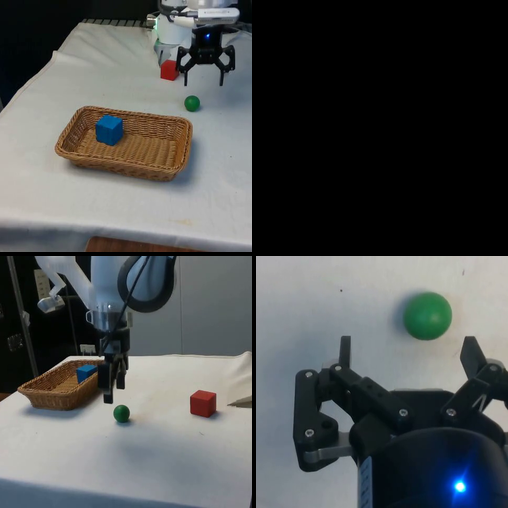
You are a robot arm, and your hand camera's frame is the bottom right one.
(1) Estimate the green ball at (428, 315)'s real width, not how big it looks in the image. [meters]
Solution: 0.044 meters
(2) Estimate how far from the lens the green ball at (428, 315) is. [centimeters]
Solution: 27.8 centimeters
